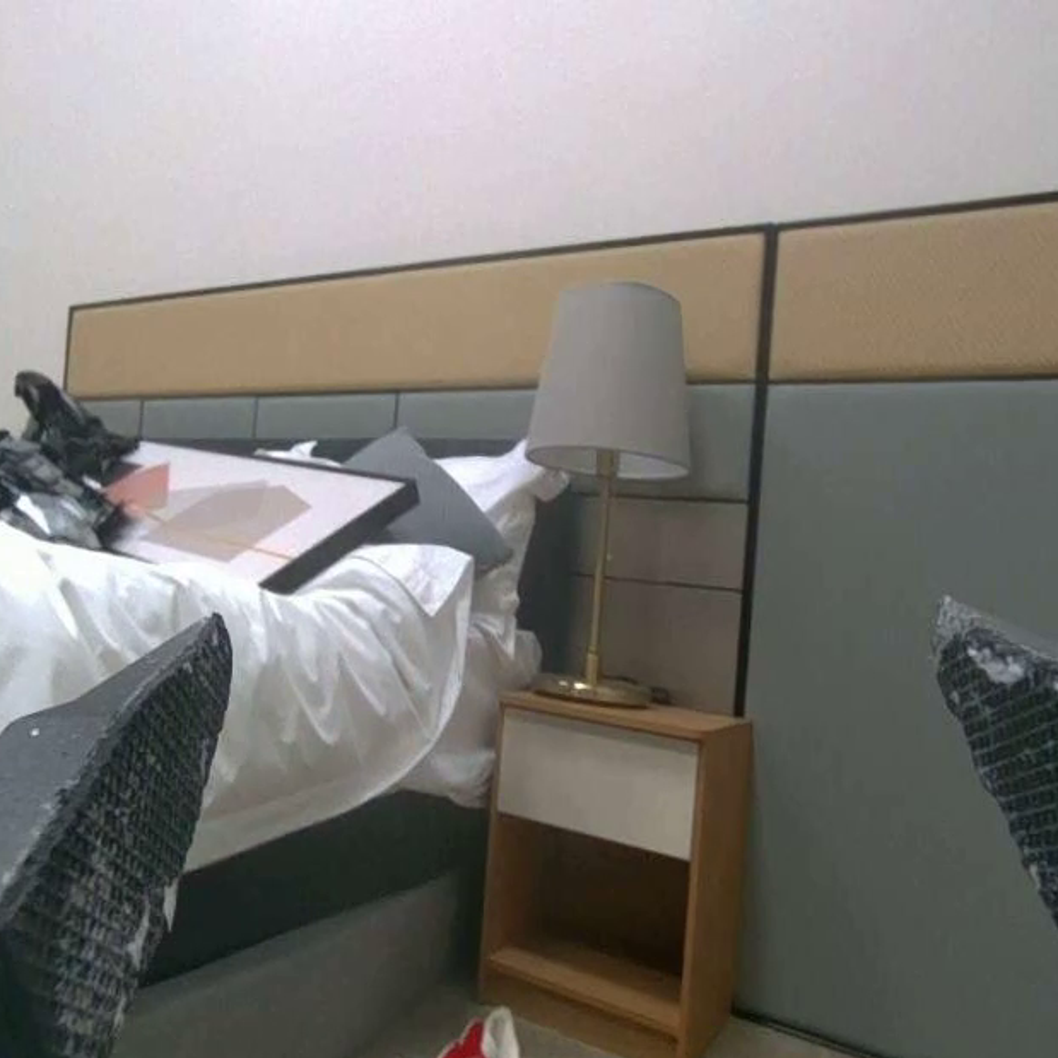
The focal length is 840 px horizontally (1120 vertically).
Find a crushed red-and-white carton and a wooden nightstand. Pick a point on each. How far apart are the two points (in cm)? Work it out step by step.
Crushed red-and-white carton: pixel (484, 1053), depth ≈ 132.1 cm
Wooden nightstand: pixel (621, 805), depth ≈ 140.0 cm
Offset across the image ≈ 36.0 cm
Depth offset = 140.0 − 132.1 = 7.9 cm
Straight-line distance = √(offset across the image² + depth offset²) = √(36.0² + 7.9²) = 36.9 cm
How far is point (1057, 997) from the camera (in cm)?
134.2
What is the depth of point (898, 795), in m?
1.472
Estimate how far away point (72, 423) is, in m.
1.725
